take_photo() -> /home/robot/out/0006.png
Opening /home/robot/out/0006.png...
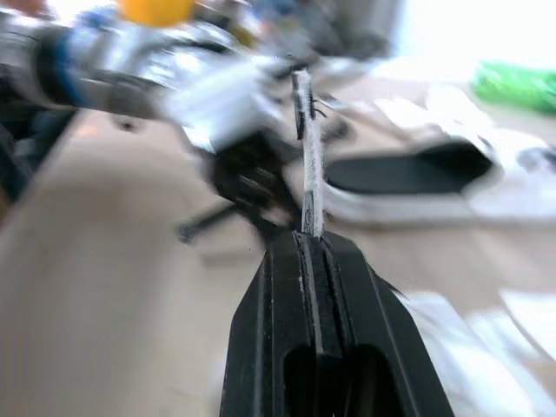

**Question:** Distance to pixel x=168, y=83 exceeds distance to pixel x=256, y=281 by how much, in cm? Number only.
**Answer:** 14.8

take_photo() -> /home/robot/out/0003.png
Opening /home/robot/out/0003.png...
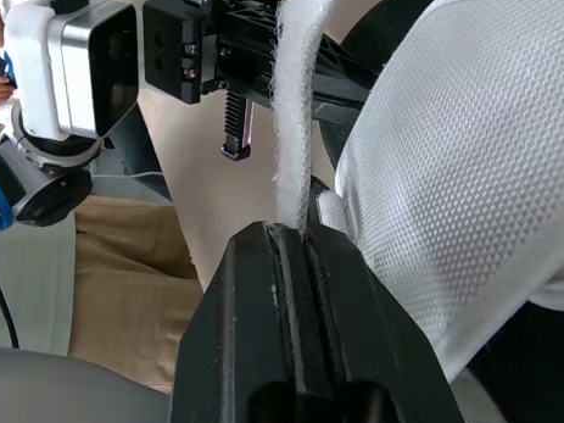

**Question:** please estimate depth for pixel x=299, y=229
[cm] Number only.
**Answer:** 8.7

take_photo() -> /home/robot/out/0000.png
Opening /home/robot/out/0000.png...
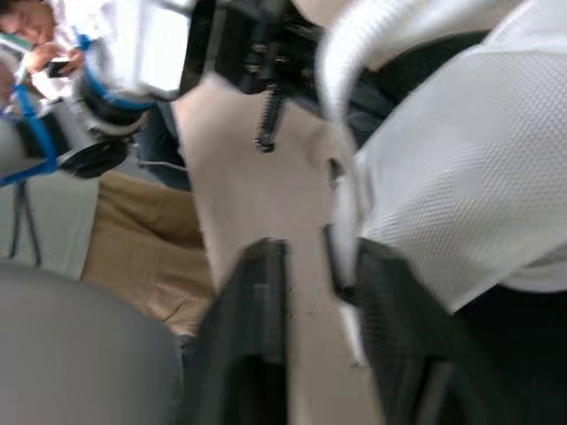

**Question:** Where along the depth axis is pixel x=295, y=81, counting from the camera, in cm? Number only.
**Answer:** 18.0

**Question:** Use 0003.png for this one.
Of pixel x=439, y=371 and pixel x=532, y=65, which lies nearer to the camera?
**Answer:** pixel x=439, y=371

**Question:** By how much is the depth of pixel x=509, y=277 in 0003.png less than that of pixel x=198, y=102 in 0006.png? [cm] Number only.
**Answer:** 6.6

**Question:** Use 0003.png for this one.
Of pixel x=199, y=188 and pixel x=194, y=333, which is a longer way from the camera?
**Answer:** pixel x=199, y=188

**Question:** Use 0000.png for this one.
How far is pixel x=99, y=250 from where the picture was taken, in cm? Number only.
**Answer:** 63.8

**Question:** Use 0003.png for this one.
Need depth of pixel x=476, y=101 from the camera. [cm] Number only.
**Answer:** 11.4

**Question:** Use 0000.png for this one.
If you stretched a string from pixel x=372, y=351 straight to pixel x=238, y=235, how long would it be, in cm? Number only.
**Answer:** 21.1

